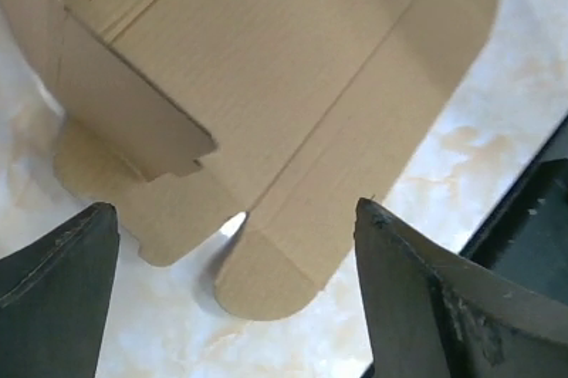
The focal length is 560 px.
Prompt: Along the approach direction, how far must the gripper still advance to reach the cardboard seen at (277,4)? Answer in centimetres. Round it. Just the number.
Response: 13

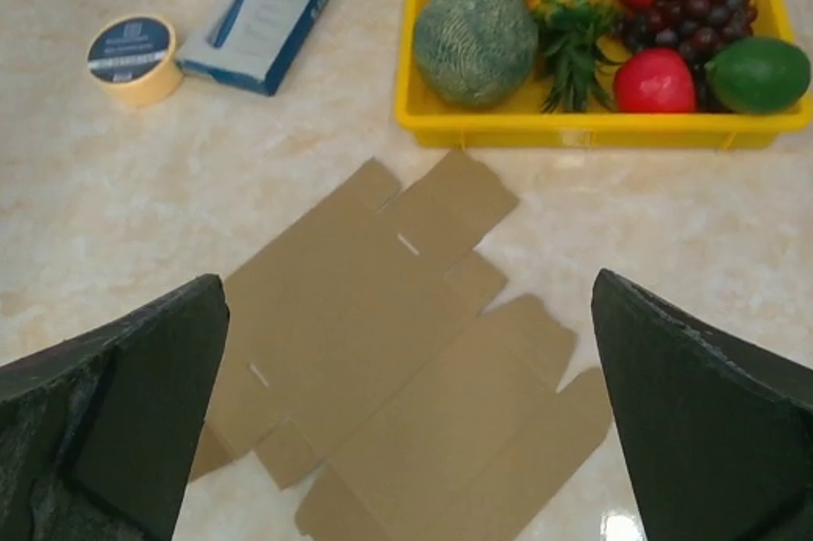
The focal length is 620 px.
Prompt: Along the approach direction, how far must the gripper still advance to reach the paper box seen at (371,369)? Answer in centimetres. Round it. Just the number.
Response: 15

